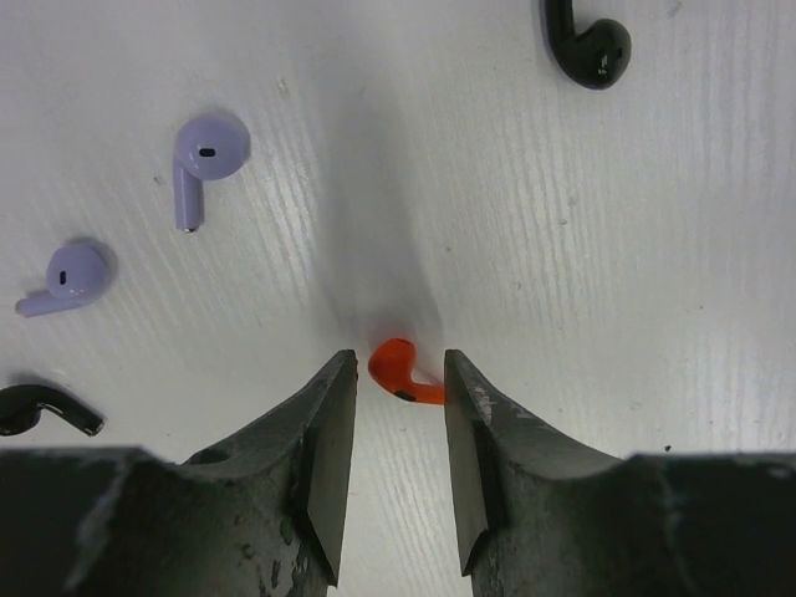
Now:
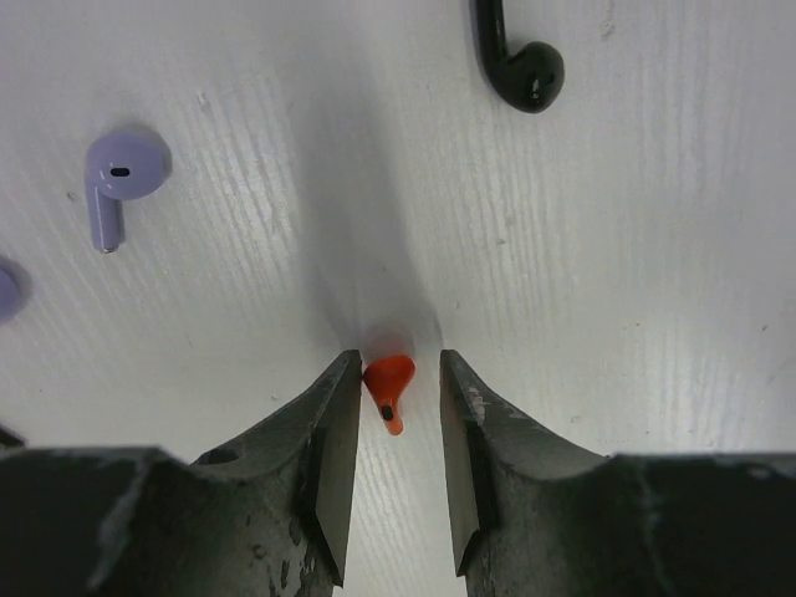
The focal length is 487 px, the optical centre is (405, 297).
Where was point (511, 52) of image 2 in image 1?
[579, 31]
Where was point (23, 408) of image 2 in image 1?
[103, 386]
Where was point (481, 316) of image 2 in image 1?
[543, 297]
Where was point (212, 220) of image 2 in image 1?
[285, 202]
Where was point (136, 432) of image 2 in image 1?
[205, 411]
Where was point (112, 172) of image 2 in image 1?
[200, 152]
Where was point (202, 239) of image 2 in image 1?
[275, 220]
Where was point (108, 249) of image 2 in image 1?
[190, 229]
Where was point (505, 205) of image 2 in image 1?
[568, 185]
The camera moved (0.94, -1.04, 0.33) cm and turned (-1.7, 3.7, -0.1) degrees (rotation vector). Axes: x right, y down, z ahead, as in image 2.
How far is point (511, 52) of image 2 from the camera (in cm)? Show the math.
Match in image 1: (579, 31)
Lens distortion: small
Without the rotation = (579, 31) rotated by (1.7, -3.7, 0.1) degrees = (547, 18)
Shift in x = 547 − 511 = 36 px
Pixels from centre = 547 − 405 = 142 px
Depth = (focal length × move right − pixels from centre × move ahead) ÷ shift = (487 × 0.94 − 142 × 0.33) ÷ 36 = (457.78 − 46.86) ÷ 36 = 410.92 ÷ 36 = 11.4 cm
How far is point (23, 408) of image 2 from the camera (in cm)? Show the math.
Match in image 1: (103, 386)
Lens distortion: small
Without the rotation = (103, 386) rotated by (1.7, -3.7, 0.1) degrees = (59, 374)
Shift in x = 59 − 23 = 36 px
Pixels from centre = 59 − 405 = -346 px
Depth = (focal length × move right − pixels from centre × move ahead) ÷ shift = (487 × 0.94 − (-346) × 0.33) ÷ 36 = (457.78 − (-114.18)) ÷ 36 = 571.96 ÷ 36 = 15.9 cm
